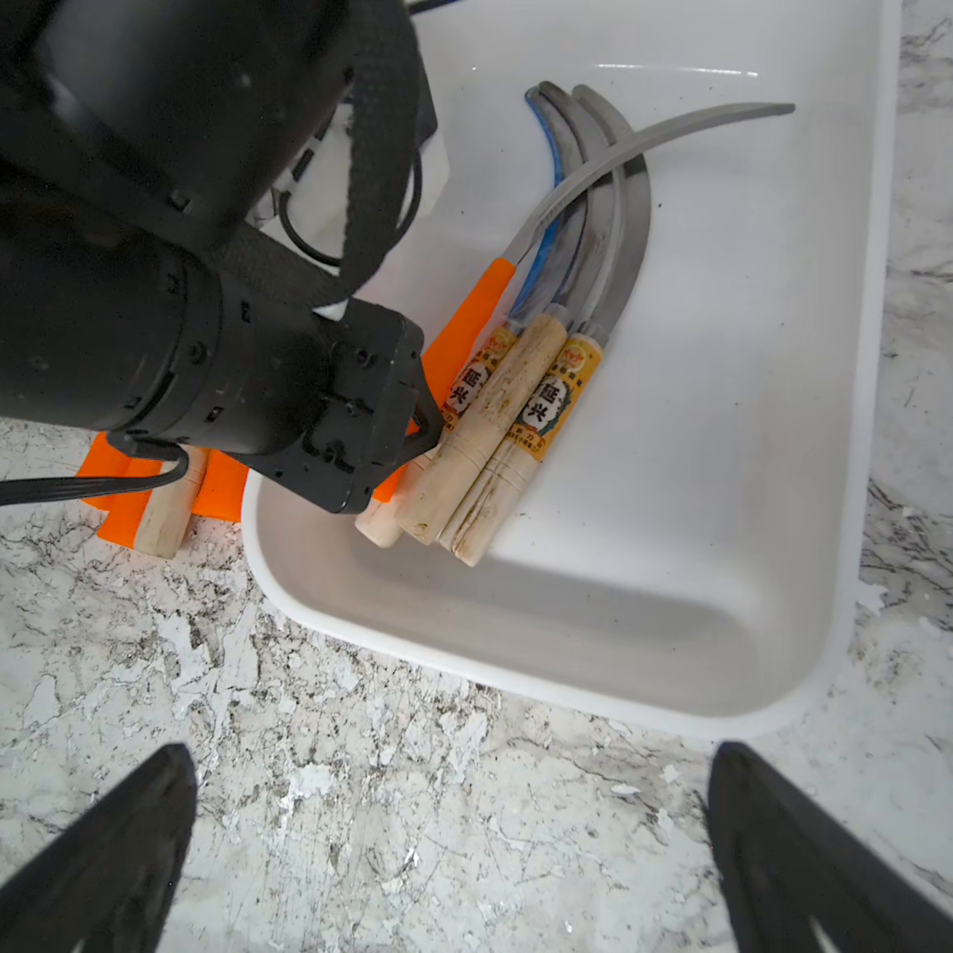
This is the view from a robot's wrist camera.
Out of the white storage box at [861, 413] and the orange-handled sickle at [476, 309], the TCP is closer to the white storage box.
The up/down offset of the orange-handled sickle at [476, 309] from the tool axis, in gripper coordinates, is 3.1 cm up.
